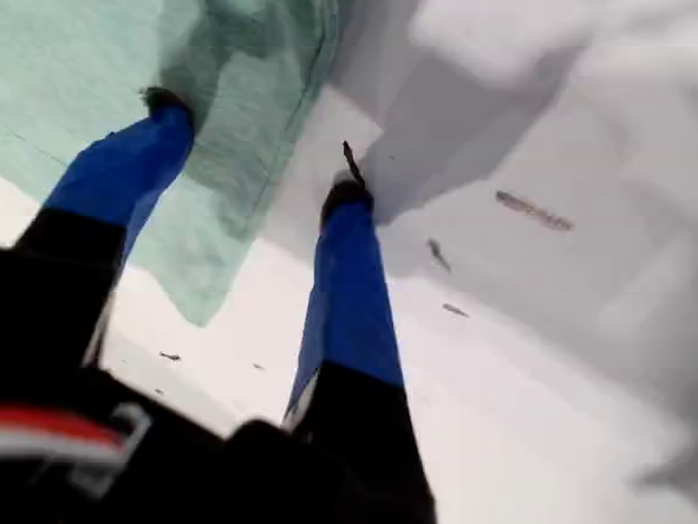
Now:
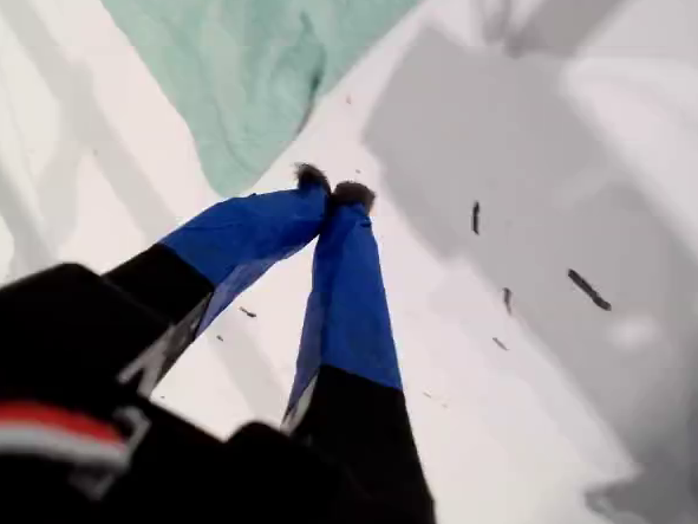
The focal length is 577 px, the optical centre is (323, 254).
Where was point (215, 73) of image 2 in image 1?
[29, 125]
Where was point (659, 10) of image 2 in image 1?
out of view
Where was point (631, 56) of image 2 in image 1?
out of view
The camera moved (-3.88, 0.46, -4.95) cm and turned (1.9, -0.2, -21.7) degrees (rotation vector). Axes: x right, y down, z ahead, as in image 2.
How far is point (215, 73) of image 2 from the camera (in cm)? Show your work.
Same point in image 1: (29, 125)
Lens distortion: small
Corrected for the turn = (29, 125) rotated by (-1.9, 0.2, 21.7) degrees = (98, 47)
Parallax in x = 98 - 215 = -117 px
Pixels from centre = 98 - 323 = -225 px
Depth = (focal length * move right - pixels from centre * move ahead) / parallax = (577 * (-3.88) - (-225) * (-4.95)) / (-117) = (-2238.76 - 1113.75) / (-117) = -3352.51 / (-117) = 28.7 cm
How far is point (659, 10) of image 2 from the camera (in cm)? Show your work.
Same point in image 1: out of view, so can't triangulate
Depth: about 16.7 cm
